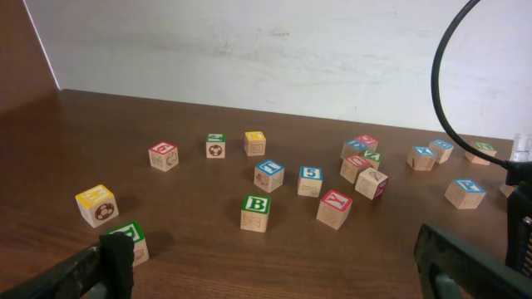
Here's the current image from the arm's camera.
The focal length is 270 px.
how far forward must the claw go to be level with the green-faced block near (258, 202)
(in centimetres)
18.8

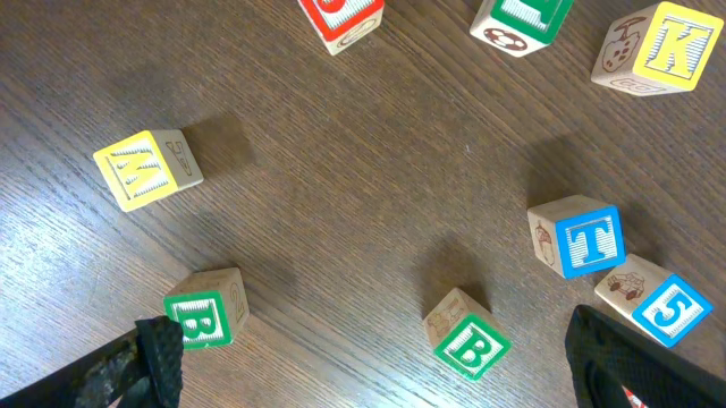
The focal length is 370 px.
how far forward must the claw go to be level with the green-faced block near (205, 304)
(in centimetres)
7.1

